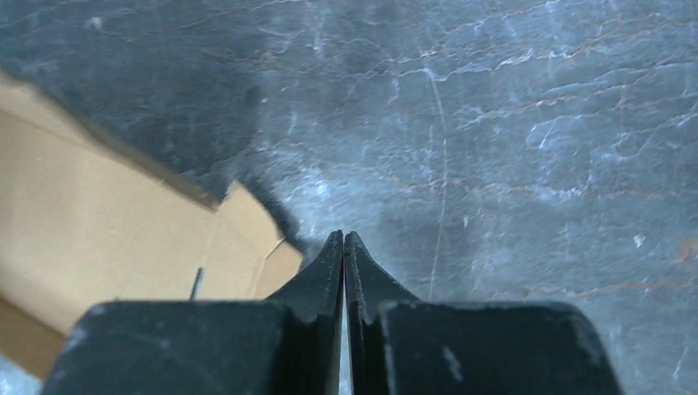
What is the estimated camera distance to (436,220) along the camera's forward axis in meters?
0.174

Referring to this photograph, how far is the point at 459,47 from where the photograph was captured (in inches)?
6.49

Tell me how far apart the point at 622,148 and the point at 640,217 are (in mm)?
31

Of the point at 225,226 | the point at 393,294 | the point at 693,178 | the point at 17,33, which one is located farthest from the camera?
the point at 17,33

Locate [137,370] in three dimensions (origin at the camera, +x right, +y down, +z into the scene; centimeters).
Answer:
(-1.8, 1.5, 3.0)

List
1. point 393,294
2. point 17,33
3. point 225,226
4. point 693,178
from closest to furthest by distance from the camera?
point 393,294 → point 693,178 → point 225,226 → point 17,33

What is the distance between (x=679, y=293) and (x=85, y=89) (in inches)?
13.08

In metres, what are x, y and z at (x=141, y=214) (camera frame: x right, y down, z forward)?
(-0.125, 0.010, 0.215)

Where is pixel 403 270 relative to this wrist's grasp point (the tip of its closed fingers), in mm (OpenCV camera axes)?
(30, 20, 31)

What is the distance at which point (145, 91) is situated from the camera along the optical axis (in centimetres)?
20.9

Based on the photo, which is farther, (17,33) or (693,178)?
(17,33)

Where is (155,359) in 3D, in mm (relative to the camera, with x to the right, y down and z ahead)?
(-17, 14, 31)

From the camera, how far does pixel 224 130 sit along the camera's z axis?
19.8 centimetres

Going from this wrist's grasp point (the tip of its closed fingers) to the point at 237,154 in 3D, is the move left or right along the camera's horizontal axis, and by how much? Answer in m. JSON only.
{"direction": "left", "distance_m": 0.059}

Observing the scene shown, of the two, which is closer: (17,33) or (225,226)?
(225,226)

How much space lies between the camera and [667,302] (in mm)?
153

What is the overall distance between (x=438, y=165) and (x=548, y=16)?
0.080m

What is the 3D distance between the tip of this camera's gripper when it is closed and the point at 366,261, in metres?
0.043

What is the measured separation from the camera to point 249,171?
0.196 metres

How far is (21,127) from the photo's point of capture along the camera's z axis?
0.235 meters

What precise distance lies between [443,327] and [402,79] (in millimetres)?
157

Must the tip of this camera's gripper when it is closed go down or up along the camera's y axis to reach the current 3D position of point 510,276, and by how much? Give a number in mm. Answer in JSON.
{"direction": "down", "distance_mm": 20}

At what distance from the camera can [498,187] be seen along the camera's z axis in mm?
166

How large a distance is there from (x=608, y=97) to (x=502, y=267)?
8.7 cm

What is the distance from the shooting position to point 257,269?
0.656ft

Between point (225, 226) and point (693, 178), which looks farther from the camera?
point (225, 226)

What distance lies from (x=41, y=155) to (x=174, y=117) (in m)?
0.106
